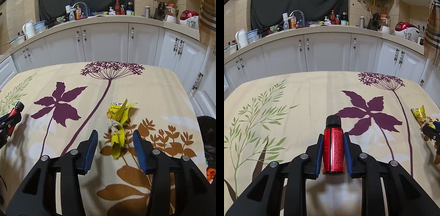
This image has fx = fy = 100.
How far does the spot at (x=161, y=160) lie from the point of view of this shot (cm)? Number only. 6.4
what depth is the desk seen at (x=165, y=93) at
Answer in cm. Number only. 18.0
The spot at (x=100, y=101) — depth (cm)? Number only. 18.1
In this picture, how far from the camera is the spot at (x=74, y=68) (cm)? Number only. 27.9
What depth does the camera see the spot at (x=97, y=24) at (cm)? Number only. 67.9
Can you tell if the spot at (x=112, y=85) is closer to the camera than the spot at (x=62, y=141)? no
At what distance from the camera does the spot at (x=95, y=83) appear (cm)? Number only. 21.7
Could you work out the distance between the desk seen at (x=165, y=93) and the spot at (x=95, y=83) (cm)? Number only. 14.8
